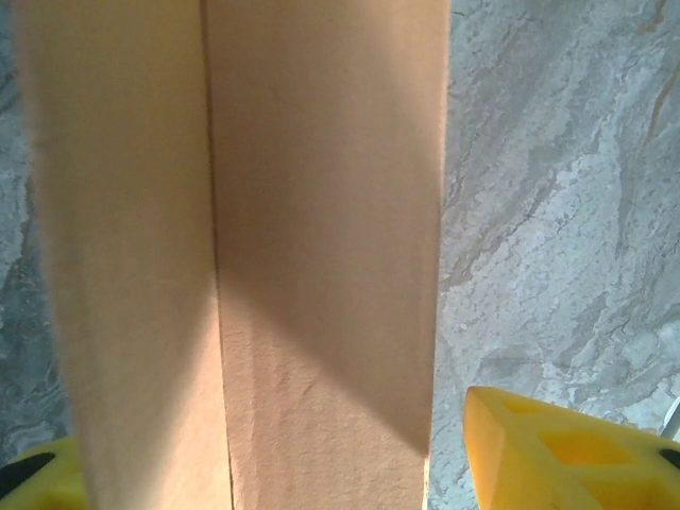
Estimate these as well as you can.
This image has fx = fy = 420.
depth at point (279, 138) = 7.0 centimetres
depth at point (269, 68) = 6.9 centimetres
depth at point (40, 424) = 20.5 centimetres
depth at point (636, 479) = 5.6 centimetres
